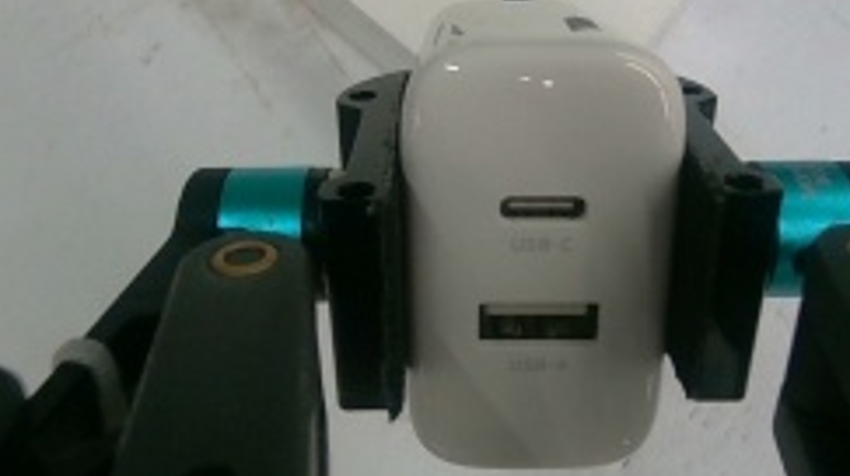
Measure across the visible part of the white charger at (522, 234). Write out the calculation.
True size ≈ 3.2 cm
Edges: (411, 234), (669, 234)
Size in pixels = 669 - 411 = 258 px
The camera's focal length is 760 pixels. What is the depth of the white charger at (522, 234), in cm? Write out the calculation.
Distance from the camera = focal length × true size / size in pixels = 760 × 3.2 / 258 = 9.4 cm
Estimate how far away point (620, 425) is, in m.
0.101
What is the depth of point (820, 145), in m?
0.220
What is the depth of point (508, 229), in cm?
9.5
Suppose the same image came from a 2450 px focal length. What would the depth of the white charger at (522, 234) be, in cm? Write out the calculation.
Distance from the camera = focal length × true size / size in pixels = 2450 × 3.2 / 258 = 30.4 cm
